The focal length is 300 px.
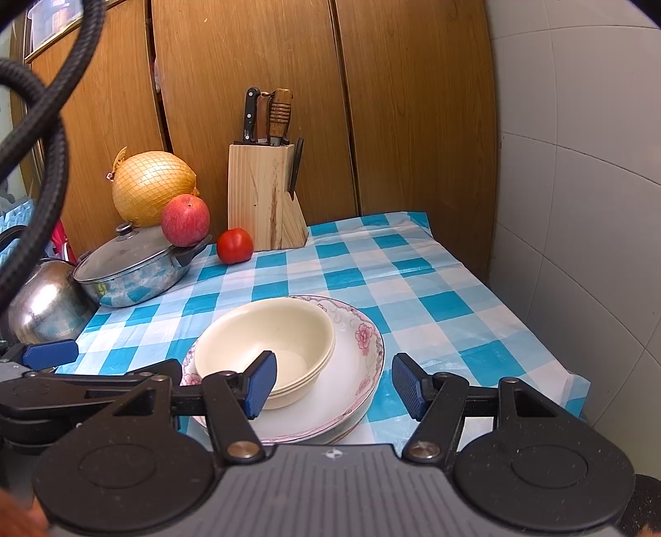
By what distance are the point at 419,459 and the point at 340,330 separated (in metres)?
0.260

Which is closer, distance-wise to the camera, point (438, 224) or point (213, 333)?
point (213, 333)

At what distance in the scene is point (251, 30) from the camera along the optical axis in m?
0.441

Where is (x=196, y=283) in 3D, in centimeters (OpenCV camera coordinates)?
(-24.5, -0.6, 51.5)

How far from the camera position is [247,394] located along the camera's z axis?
3.64 inches

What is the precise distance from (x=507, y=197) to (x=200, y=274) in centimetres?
73.8

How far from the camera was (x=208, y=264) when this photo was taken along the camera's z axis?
1.917 ft

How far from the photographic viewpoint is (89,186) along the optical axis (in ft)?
1.801

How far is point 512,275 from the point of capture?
723 millimetres

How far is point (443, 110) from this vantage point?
582 millimetres

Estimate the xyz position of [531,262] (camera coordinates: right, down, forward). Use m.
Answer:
(0.478, -0.061, 0.634)

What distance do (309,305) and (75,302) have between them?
1.638ft

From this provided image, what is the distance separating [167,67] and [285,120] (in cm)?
30.8

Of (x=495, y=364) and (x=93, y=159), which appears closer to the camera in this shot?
(x=495, y=364)

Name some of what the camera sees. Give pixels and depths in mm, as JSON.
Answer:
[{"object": "top plate", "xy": [364, 335], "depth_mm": 288}]

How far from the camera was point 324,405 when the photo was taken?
0.256m

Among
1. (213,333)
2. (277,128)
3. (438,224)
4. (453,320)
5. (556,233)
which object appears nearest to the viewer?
(213,333)

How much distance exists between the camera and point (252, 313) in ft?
0.950
